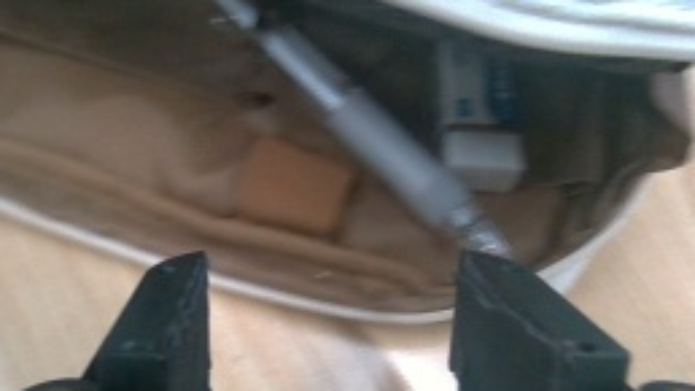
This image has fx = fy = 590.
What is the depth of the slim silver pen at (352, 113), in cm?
13.2
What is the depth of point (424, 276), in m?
0.133
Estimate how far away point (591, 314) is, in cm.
14.1
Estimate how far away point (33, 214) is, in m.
0.145
